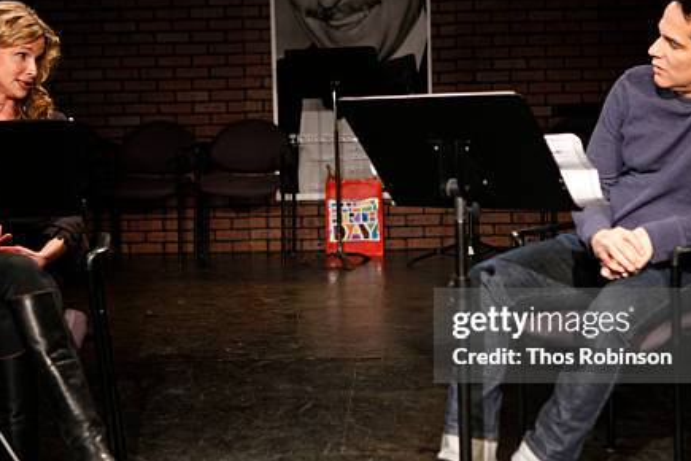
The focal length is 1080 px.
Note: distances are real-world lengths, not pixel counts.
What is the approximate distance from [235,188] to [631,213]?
162 inches

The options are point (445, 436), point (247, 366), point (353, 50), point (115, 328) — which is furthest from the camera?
point (353, 50)

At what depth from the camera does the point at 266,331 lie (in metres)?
4.58

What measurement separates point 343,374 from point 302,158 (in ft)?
11.7

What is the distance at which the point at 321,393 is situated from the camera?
3.60m

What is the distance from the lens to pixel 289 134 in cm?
724

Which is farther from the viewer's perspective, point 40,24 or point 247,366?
point 247,366

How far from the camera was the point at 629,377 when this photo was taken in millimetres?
2758

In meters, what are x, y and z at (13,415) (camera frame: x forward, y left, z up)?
(2.47, 0.76, -0.42)

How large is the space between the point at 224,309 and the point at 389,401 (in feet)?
5.87

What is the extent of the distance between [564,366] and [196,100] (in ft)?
16.9

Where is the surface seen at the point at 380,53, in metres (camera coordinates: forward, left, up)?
(7.14, -0.23, 1.18)

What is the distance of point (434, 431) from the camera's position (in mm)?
3164

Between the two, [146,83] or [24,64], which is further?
[146,83]

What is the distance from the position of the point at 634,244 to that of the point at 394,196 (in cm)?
59

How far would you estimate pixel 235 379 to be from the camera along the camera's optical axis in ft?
12.5

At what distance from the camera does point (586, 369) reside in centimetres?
243

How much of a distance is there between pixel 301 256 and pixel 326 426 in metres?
3.73

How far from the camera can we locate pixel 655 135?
280 cm

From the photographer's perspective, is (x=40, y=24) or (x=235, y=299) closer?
(x=40, y=24)

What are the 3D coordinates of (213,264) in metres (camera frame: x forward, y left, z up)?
(6.68, 0.82, -0.21)

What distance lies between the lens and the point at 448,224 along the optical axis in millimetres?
7269

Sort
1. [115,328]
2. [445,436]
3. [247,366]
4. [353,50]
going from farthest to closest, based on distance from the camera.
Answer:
[353,50] > [115,328] > [247,366] > [445,436]
